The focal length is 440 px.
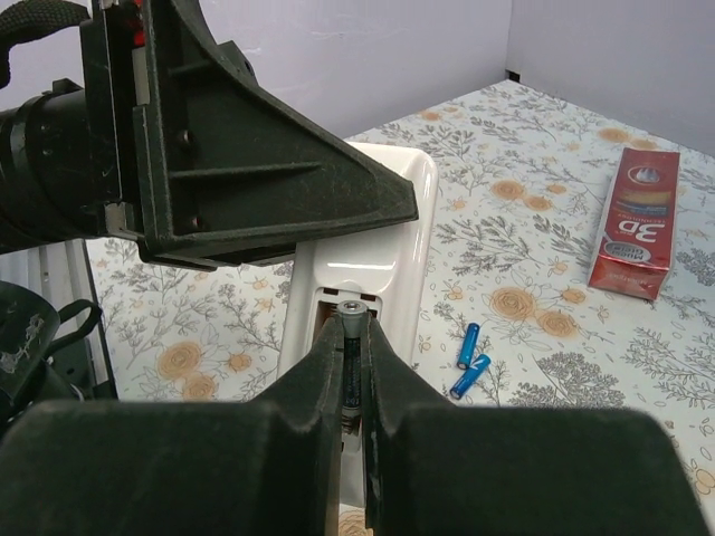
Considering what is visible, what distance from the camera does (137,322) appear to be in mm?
425

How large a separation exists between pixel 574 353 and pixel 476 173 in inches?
10.92

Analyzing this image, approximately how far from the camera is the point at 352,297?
154 millimetres

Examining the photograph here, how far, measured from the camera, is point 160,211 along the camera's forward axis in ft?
0.447

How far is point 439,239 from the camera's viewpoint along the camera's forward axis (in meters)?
0.470

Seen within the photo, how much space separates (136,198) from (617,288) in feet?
1.284

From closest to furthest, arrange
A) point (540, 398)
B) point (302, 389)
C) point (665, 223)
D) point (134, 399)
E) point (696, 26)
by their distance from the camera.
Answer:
point (302, 389), point (540, 398), point (134, 399), point (665, 223), point (696, 26)

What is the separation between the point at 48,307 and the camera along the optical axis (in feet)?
0.963

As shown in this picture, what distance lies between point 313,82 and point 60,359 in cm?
45.9

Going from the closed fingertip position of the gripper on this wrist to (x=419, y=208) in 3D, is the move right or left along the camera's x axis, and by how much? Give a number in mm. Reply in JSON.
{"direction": "right", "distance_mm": 23}

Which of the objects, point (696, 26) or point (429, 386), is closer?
point (429, 386)

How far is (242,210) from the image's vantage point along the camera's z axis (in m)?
0.148

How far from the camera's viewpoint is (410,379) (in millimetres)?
93

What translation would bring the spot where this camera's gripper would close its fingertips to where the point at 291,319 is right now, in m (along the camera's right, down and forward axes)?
(-0.023, -0.002, 0.012)

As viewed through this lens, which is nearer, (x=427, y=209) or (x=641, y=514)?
(x=641, y=514)

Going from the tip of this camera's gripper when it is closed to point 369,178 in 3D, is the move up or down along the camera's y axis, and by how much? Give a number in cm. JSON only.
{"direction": "up", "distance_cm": 5.1}

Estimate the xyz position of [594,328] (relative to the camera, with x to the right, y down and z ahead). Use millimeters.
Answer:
(201, 47, 370)

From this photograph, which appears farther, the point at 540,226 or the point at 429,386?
the point at 540,226

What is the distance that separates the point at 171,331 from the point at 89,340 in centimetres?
8.0

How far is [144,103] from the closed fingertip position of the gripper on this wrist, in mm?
106

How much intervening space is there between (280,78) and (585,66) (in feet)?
1.507

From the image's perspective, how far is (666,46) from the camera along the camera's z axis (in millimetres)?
558

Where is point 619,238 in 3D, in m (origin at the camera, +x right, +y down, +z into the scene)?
(0.236, -0.031, 0.393)

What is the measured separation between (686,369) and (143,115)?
0.397 meters

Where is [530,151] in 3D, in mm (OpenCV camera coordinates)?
(229, -162, 582)

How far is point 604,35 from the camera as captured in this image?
618mm

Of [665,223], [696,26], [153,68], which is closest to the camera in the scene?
[153,68]
